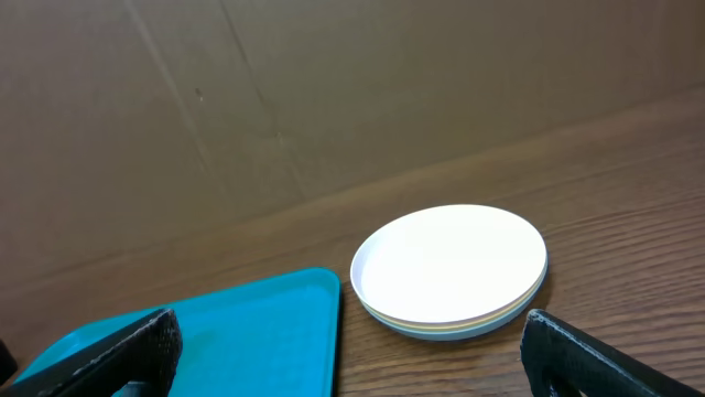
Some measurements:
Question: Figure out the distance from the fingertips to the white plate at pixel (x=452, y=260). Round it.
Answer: Approximately 30 cm.

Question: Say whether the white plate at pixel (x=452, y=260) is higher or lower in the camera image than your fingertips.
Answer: Higher.

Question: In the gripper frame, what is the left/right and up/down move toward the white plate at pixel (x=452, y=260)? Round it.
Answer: Right 10 cm, down 14 cm.

